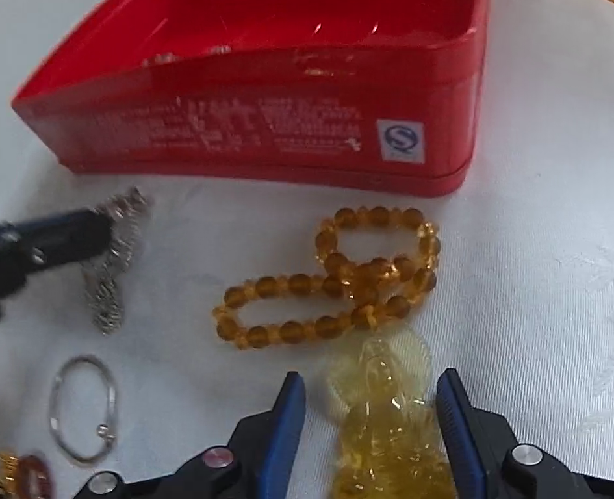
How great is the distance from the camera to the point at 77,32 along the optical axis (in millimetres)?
212

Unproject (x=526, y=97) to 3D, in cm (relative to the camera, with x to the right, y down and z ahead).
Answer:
(10.1, -7.6, 16.0)

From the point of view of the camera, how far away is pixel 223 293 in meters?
0.154

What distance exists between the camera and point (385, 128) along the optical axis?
0.407 ft

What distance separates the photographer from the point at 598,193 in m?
0.127

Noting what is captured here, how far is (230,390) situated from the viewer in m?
0.134

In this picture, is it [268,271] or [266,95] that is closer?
[266,95]

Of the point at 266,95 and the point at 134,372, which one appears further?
the point at 134,372

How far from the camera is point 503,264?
12.6 centimetres

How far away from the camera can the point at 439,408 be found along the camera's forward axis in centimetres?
10.1

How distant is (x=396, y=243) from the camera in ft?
0.467

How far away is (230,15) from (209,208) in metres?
0.200

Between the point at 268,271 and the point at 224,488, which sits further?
the point at 268,271

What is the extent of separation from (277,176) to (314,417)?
9.9 centimetres

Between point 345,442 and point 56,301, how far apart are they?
0.166 metres

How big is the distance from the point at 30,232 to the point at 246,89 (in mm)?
96

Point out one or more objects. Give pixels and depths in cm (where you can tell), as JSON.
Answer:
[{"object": "tin", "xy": [273, 115], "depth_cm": 13.5}, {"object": "silver bangle", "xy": [85, 409]}, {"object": "yellow figurine pendant", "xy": [389, 453], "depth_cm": 10.5}]

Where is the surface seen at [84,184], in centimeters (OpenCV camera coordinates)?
(-14.2, -4.2, 22.1)
